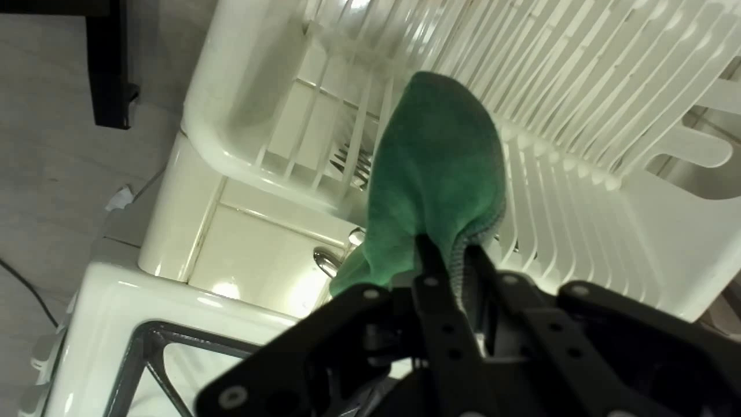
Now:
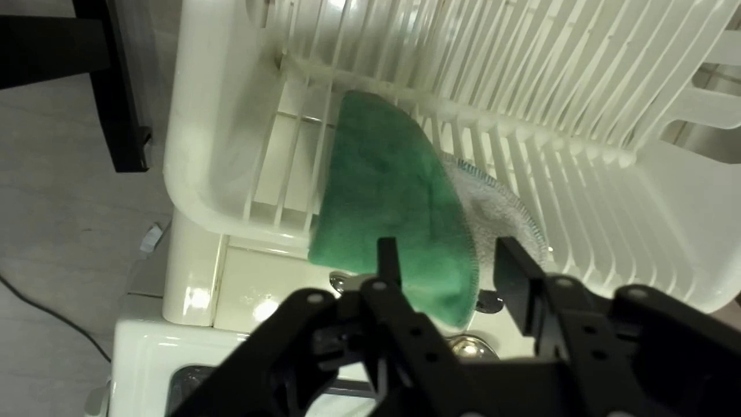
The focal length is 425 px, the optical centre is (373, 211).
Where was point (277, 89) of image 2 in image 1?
[298, 54]
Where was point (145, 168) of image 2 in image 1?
[126, 126]
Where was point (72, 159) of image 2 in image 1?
[50, 104]
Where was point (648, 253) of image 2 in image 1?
[622, 269]
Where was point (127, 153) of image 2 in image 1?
[111, 107]
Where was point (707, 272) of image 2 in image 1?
[672, 295]
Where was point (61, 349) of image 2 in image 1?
[1, 300]
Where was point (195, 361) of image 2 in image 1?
[162, 317]
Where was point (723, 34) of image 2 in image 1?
[716, 82]
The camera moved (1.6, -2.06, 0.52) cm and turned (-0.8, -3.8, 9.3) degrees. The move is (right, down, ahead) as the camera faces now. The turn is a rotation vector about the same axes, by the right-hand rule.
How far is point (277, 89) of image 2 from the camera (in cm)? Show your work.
In image 1: (298, 54)
Lens distortion: small
Corrected for the turn = (298, 54) rotated by (0.8, 3.8, -9.3) degrees = (302, 61)
Shift in y = 61 - 89 = -28 px
Pixels from centre = 61 - 211 = -150 px
Depth = (focal length × move down - pixels from centre × move ahead) / shift = (425 × (-2.06) - (-150) × 0.52) / (-28) = (-875.5 - (-78)) / (-28) = -797.5 / (-28) = 28.5 cm
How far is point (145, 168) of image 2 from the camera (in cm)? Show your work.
In image 1: (126, 126)
Lens distortion: small
Corrected for the turn = (126, 126) rotated by (0.8, 3.8, -9.3) degrees = (151, 160)
Shift in y = 160 - 168 = -8 px, too small to triangulate
Depth by eye ≈ 110.2 cm
